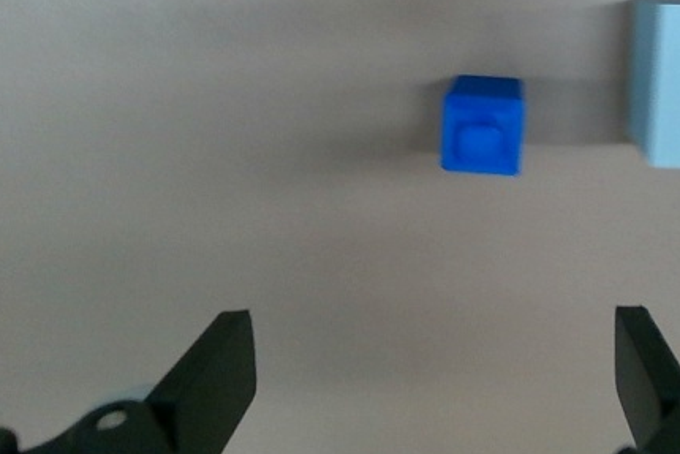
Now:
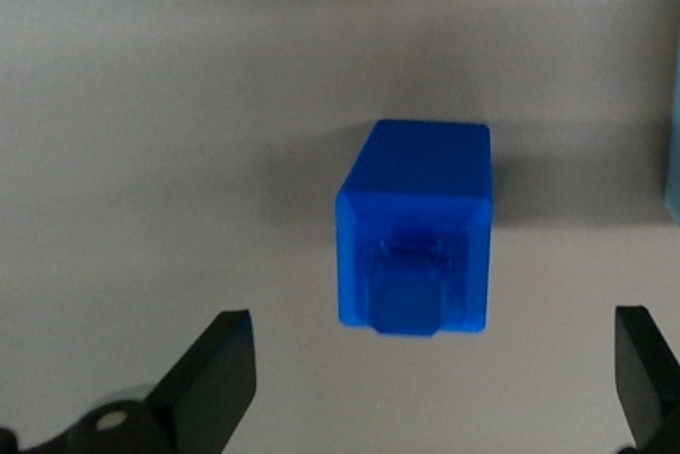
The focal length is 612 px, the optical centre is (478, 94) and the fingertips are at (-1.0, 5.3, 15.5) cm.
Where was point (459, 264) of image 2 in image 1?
[506, 134]
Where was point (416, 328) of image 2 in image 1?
[484, 160]
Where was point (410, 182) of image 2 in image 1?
[481, 94]
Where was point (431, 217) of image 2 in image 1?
[492, 108]
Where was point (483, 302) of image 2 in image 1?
[518, 156]
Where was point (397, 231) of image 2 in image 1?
[474, 116]
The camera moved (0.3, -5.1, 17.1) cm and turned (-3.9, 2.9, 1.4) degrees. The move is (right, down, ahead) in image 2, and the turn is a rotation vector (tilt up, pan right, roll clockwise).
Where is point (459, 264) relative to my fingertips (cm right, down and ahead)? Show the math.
Same point in image 1: (506, 134)
Lens distortion: small
Corrected for the turn = (506, 134) rotated by (3.9, -2.9, -1.4) degrees = (475, 92)
Disparity in y = 92 - 264 = -172 px
Pixels from centre = 92 - 94 = -2 px
Depth = (focal length * move down - pixels from centre * move ahead) / disparity = (612 * (-5.1) - (-2) * 17.1) / (-172) = (-3121.2 - (-34.2)) / (-172) = -3087 / (-172) = 17.9 cm
Right of the camera = (x - centre x) * depth / focal length = (459 - 478) * 17.9 / 612 = -0.6 cm
Down from the camera = (y - centre y) * depth / focal length = (264 - 94) * 17.9 / 612 = 5.0 cm
Offset = (right, down, depth) - fingertips = (-0.6, 5.0, 17.9) - (-1.0, 5.3, 15.5) = (0.4, -0.3, 2.4) cm
Would the fingertips close on that exact spot? no
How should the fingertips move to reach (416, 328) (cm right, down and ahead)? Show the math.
Same point in image 1: (484, 160)
Lens distortion: small
Corrected for the turn = (484, 160) rotated by (3.9, -2.9, -1.4) degrees = (454, 118)
Disparity in y = 118 - 328 = -210 px
Pixels from centre = 118 - 94 = 24 px
Depth = (focal length * move down - pixels from centre * move ahead) / disparity = (612 * (-5.1) - 24 * 17.1) / (-210) = (-3121.2 - 410.4) / (-210) = -3531.6 / (-210) = 16.8 cm
Right of the camera = (x - centre x) * depth / focal length = (416 - 478) * 16.8 / 612 = -1.7 cm
Down from the camera = (y - centre y) * depth / focal length = (328 - 94) * 16.8 / 612 = 6.4 cm
Offset = (right, down, depth) - fingertips = (-1.7, 6.4, 16.8) - (-1.0, 5.3, 15.5) = (-0.7, 1.1, 1.3) cm
Would the fingertips close on that exact spot? maybe
